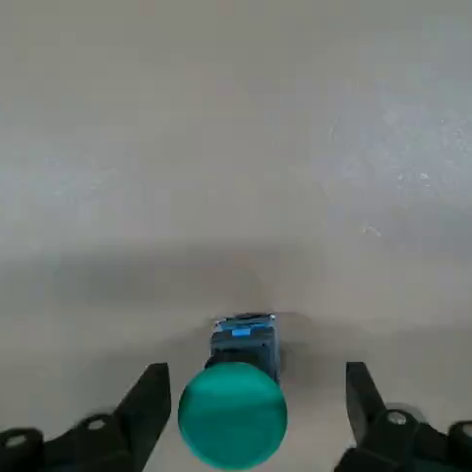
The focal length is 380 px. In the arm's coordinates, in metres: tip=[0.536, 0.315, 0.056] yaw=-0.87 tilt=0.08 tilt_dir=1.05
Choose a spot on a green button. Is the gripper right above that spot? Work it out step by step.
Green button: pixel (233, 407)
Spot straight below the gripper: (260, 371)
Gap right in the picture ≈ -0.008 m
Gap up in the picture ≈ -0.004 m
Picture right, in the arm's axes = (cos(yaw), sin(yaw)) = (cos(-0.87), sin(-0.87)) = (0.645, -0.764)
Picture up, in the arm's axes = (-sin(yaw), cos(yaw)) = (0.764, 0.645)
Move = gap right * picture right + gap up * picture up = -0.008 * (0.645, -0.764) + (-0.004) * (0.764, 0.645) = (-0.008, 0.004) m
Target = tip + move = (0.536, 0.315) + (-0.008, 0.004) = (0.528, 0.319) m
Length of the move = sqrt((-0.008)^2 + 0.004^2) = 0.009 m
Lined up (within 0.02 m)? 0.009 < 0.02, so yes
